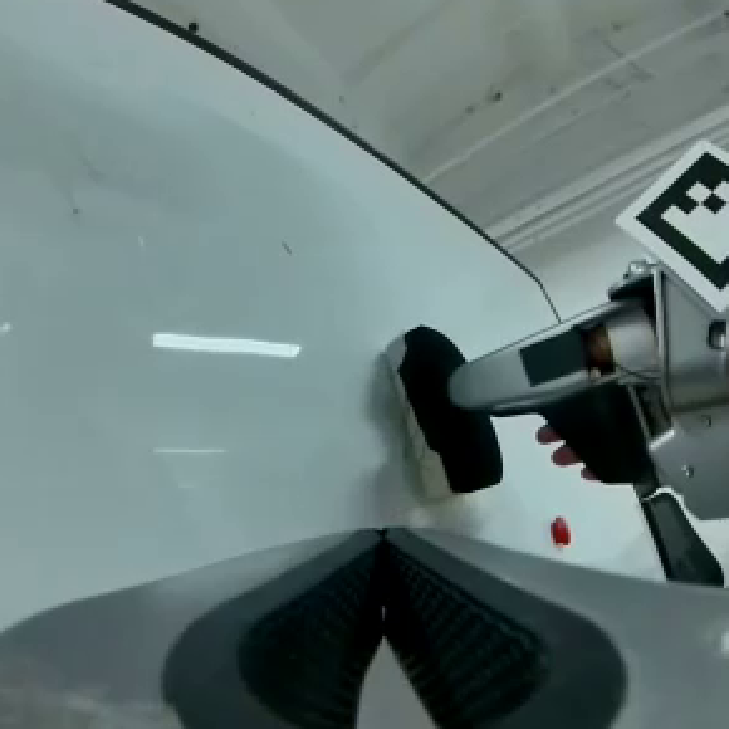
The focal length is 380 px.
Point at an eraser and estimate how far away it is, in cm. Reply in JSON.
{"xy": [436, 413], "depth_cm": 21.6}
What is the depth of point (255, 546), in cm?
13.7
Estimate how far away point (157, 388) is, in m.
0.143
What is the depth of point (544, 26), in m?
1.981
